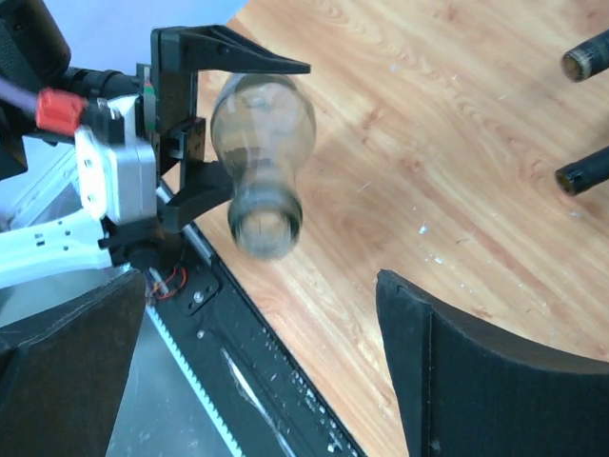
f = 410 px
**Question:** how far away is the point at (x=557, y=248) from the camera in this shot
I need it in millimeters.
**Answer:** 466

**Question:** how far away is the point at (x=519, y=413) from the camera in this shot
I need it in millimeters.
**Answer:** 64

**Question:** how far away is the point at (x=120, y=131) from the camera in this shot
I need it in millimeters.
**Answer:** 196

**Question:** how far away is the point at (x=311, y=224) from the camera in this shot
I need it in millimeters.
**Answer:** 555

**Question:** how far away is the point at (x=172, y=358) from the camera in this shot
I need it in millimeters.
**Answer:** 564

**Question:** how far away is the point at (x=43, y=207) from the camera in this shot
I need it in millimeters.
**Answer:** 713

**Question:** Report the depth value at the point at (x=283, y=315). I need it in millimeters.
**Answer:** 536

